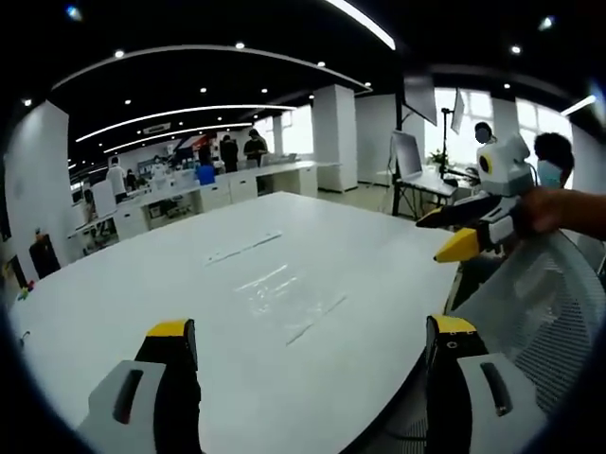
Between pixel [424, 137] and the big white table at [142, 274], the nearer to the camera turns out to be the big white table at [142, 274].
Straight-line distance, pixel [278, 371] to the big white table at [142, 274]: 0.6 metres.
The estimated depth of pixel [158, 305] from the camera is 0.4 metres.
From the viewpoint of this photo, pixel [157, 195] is 1.8 metres away.
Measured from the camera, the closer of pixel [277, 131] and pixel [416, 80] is pixel [416, 80].
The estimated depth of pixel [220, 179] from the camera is 2.6 metres.
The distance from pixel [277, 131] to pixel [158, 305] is 6.2 metres.
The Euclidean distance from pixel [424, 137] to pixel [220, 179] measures 4.0 metres.
